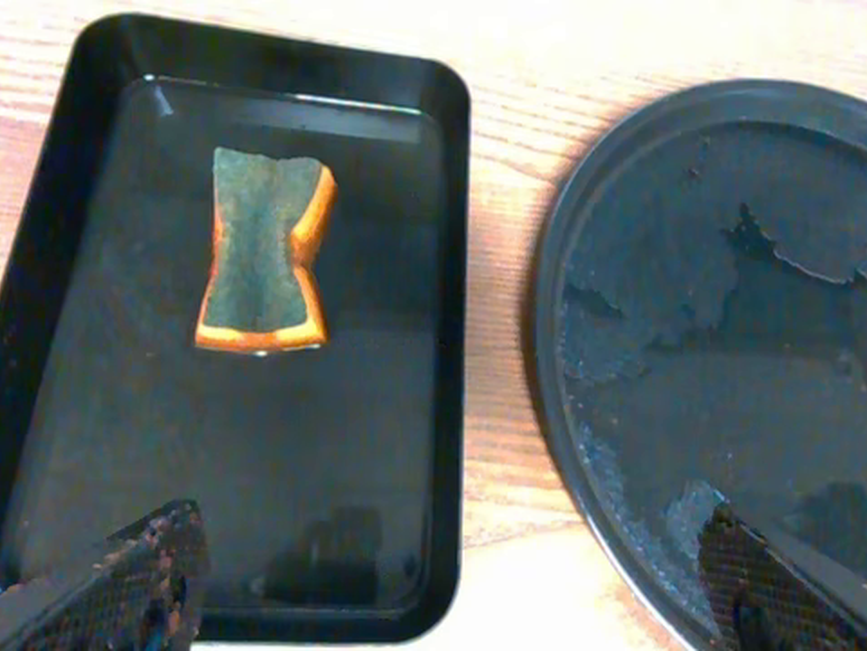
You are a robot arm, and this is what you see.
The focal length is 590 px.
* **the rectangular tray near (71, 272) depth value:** 10.7 inches
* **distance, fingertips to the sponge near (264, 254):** 7.8 inches
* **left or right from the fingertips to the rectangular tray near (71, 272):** Left
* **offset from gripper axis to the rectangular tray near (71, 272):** Left by 7.0 inches, then down by 0.9 inches
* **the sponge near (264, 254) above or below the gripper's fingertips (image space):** Above
